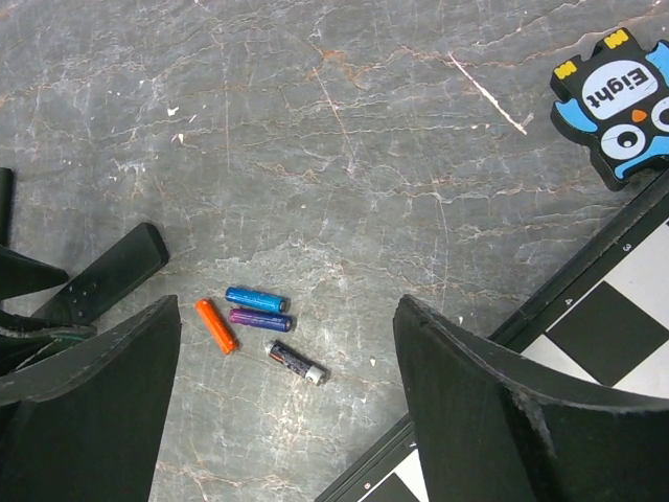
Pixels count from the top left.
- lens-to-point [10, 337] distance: 280 millimetres
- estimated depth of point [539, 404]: 66 millimetres
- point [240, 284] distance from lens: 312 millimetres
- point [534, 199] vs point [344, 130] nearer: point [534, 199]
